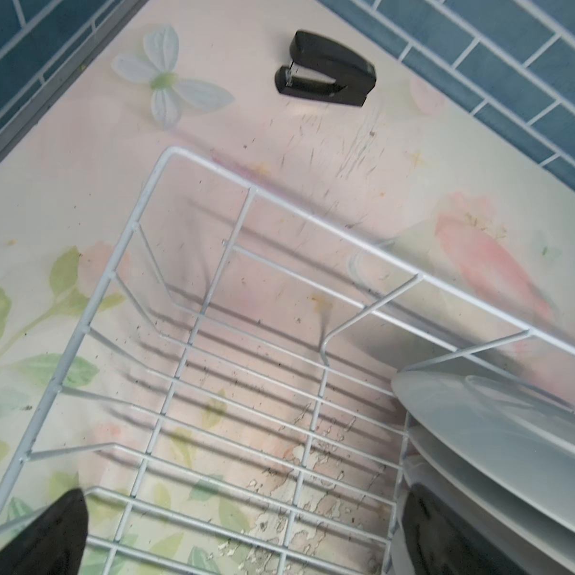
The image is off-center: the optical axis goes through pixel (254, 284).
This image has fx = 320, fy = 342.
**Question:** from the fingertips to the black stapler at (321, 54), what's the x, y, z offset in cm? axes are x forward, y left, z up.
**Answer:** (22.1, -7.7, 28.8)

